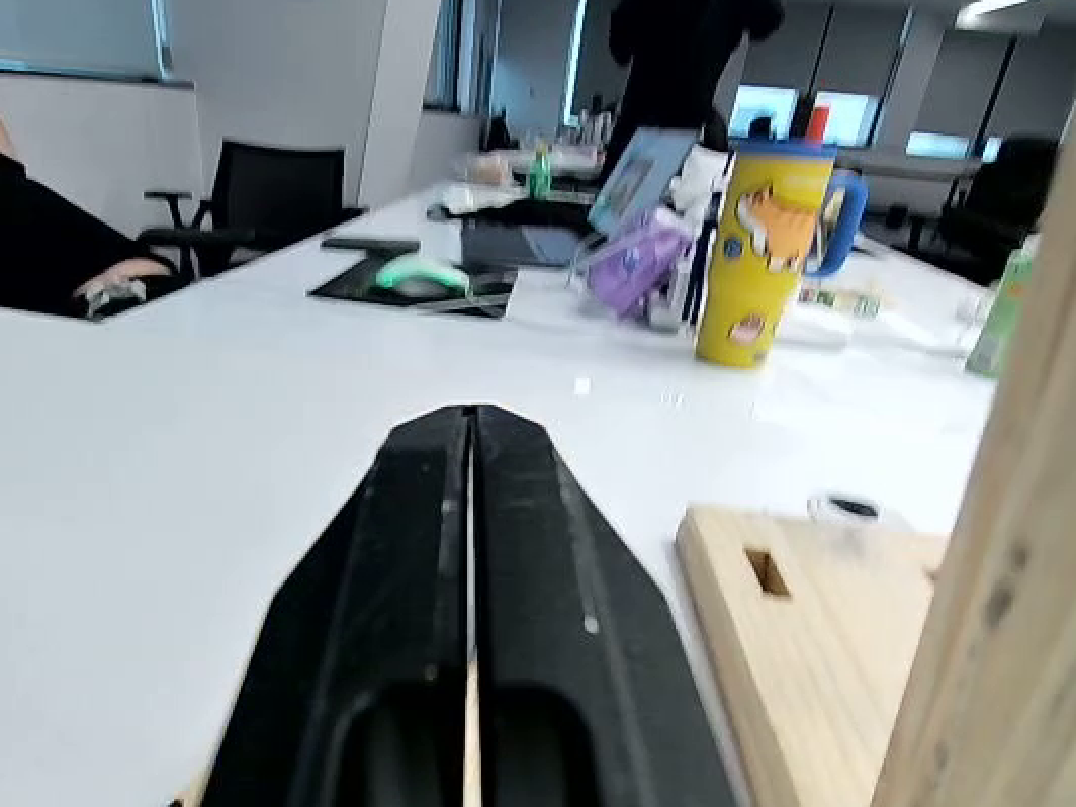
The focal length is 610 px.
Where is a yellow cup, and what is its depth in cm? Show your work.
Pixel: (779, 185)
Endpoints: (726, 364), (791, 144)
Apparent size = √((791 − 726)² + (364 − 144)²) = 229 px
Actual size ≈ 20.4 cm
Depth = focal length × actual size / apparent size = 610 × 20.4 / 229 = 54.3 cm
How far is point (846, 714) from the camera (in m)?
0.21
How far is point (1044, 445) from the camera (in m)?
0.08
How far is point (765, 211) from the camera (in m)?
0.55
